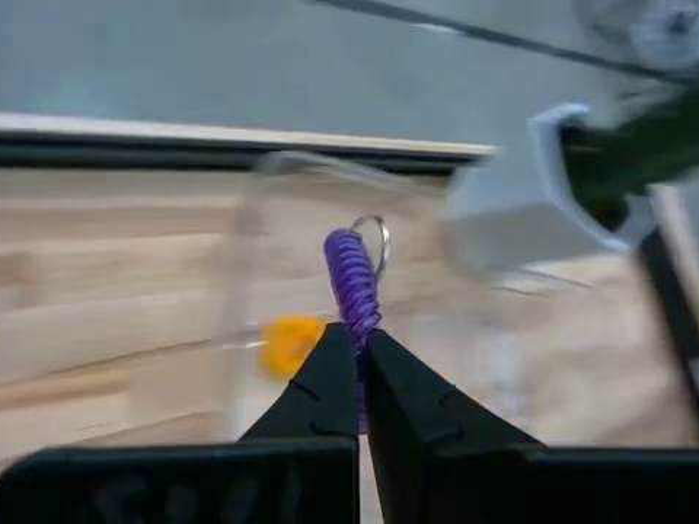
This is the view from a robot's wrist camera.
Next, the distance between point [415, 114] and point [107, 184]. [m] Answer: The distance of point [415, 114] from point [107, 184] is about 1.731 m.
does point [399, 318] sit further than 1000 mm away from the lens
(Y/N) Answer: N
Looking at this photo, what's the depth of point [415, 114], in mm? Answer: From the viewpoint of this photo, point [415, 114] is 1925 mm away.
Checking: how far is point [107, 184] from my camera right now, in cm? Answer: Measured from the camera, point [107, 184] is 34.0 cm away.
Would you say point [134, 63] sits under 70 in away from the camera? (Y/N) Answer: Y
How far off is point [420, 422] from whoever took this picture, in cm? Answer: Point [420, 422] lies at roughly 6.6 cm from the camera.
